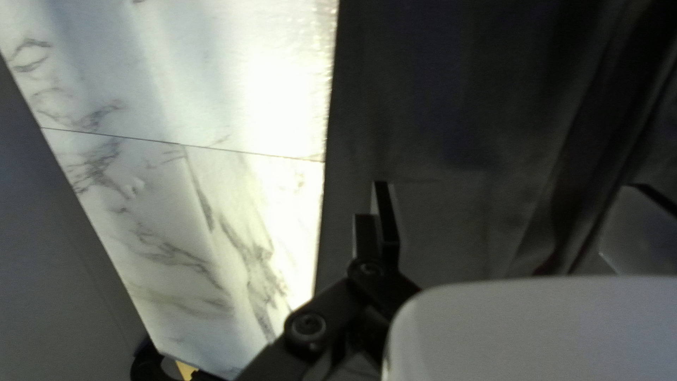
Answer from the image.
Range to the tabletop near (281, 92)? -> 8.5 in
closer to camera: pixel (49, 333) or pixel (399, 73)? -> pixel (399, 73)
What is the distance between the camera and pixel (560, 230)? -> 7.4 in
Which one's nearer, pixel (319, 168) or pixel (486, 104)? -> pixel (486, 104)
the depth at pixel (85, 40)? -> 10.0 in
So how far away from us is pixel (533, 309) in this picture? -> 3.0 in
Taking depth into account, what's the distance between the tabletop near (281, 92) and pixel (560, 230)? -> 6.4 in
